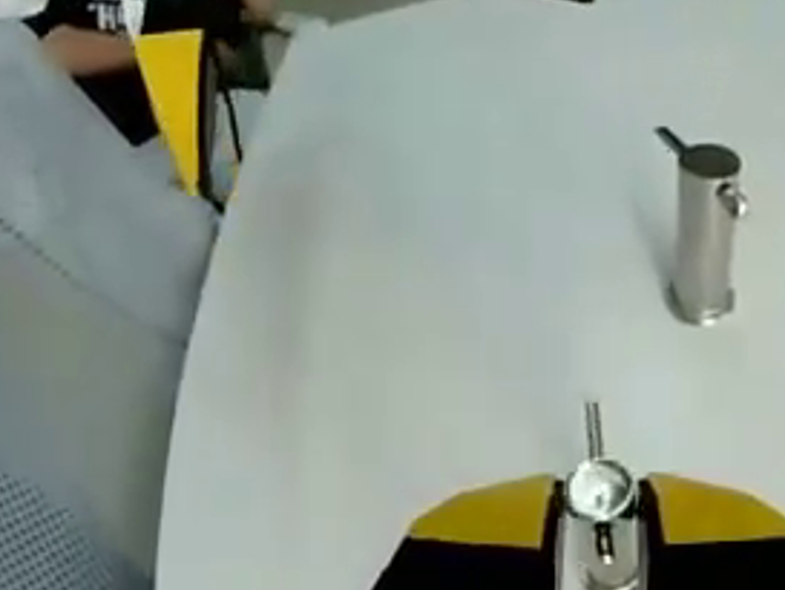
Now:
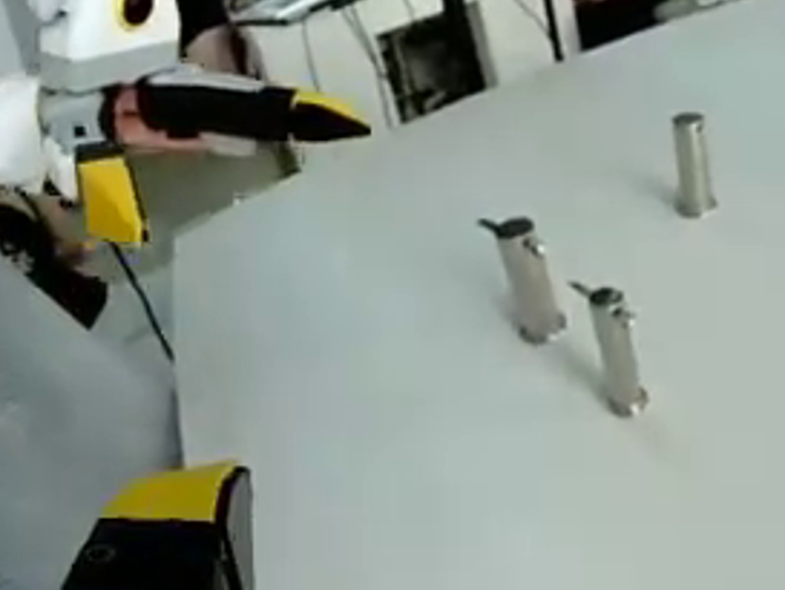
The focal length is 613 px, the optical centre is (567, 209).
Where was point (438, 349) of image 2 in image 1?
[556, 287]
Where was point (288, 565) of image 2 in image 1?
[268, 535]
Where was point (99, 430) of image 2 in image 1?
[108, 276]
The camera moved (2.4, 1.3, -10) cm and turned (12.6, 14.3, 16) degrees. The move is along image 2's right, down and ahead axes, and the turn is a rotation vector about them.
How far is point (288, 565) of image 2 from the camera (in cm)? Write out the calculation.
Same point in image 1: (268, 535)
Lens distortion: too large to triangulate
Depth ≈ 20.8 cm
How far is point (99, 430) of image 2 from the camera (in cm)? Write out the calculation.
Same point in image 1: (108, 276)
Lens distortion: too large to triangulate
Depth ≈ 24.7 cm
